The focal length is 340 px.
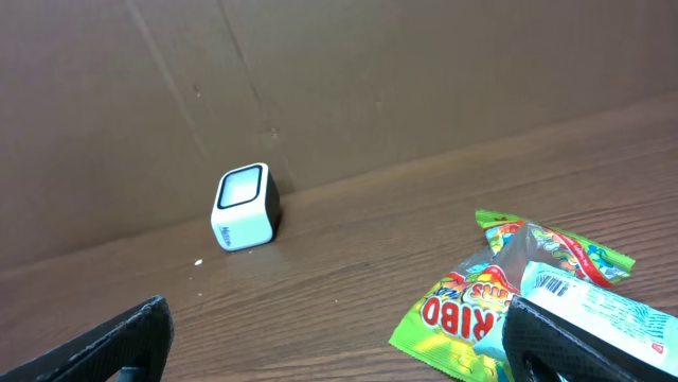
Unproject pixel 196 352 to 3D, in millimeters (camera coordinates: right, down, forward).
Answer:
(-148, 174, 363)

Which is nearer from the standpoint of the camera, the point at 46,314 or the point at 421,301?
the point at 421,301

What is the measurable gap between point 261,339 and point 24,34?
63.8 cm

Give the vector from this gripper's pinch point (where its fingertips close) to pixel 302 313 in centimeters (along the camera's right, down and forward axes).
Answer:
(-3.5, 9.7, 27.2)

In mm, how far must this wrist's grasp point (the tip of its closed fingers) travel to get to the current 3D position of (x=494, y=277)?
209

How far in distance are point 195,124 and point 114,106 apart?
5.79 inches

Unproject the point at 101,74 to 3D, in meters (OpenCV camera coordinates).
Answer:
(-0.406, -0.198, 0.588)

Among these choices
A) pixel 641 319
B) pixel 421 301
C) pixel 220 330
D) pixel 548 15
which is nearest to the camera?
pixel 641 319

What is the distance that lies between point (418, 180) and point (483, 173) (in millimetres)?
95

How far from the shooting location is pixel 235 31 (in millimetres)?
546

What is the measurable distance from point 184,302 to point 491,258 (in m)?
0.378

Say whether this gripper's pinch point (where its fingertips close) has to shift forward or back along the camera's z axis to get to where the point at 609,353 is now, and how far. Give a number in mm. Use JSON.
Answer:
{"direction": "back", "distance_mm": 32}

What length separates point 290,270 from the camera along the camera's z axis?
44.1 centimetres

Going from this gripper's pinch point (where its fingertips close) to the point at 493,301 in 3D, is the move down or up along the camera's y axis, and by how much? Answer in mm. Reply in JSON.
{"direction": "down", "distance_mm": 47}

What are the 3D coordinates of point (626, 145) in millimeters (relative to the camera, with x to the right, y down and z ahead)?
(385, -58, 450)

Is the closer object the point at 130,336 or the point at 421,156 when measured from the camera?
the point at 130,336

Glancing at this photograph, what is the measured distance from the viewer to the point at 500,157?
52.9 cm

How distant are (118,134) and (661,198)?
0.802m

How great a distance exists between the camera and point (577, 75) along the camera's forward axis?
548 mm

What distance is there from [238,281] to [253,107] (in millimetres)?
304

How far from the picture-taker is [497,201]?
0.433 m

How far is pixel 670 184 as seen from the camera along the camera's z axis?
363 millimetres

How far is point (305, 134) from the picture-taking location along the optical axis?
61.8cm

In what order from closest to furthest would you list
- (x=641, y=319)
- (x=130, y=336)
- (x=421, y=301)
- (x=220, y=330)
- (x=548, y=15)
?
(x=130, y=336) → (x=641, y=319) → (x=421, y=301) → (x=220, y=330) → (x=548, y=15)

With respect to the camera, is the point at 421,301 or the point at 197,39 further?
the point at 197,39

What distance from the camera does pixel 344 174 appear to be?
2.128ft

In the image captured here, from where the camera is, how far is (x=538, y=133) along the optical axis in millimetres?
565
